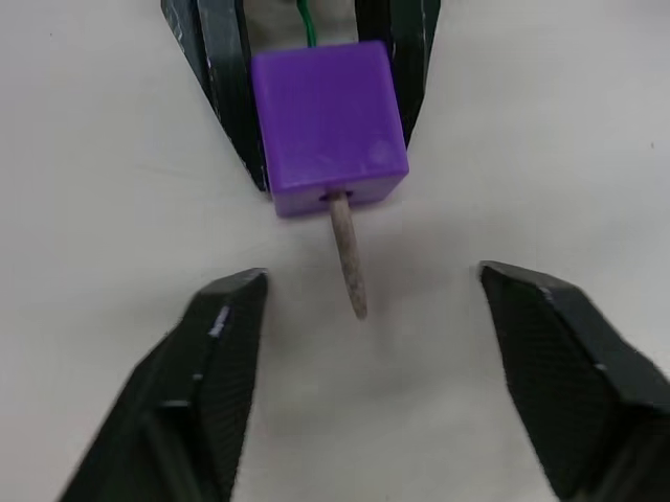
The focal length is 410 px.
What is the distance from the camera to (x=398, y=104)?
98 millimetres

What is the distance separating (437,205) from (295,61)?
0.050 meters

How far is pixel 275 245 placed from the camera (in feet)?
0.336

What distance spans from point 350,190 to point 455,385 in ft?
0.176

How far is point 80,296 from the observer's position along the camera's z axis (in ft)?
0.313

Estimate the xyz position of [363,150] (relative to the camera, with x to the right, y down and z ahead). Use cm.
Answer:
(0.6, -2.0, 8.5)

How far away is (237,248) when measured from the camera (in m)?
0.101

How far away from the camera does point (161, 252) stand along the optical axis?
0.099 m

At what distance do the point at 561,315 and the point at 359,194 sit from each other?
1.90 inches

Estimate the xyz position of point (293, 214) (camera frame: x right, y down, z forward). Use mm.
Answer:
(-10, -8, 102)

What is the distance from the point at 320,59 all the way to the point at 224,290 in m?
0.053

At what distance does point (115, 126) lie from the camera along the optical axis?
3.99 inches

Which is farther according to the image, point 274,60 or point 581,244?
point 581,244

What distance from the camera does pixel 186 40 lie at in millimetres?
86

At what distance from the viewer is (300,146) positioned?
0.276 feet

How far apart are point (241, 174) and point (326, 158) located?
2.9 centimetres

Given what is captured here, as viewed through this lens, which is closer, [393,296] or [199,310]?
[199,310]

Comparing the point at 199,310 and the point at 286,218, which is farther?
the point at 286,218

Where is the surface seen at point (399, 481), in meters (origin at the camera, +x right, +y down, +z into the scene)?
(0.015, 0.055, 0.096)

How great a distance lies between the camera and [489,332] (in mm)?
102

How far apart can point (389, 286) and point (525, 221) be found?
0.135 feet
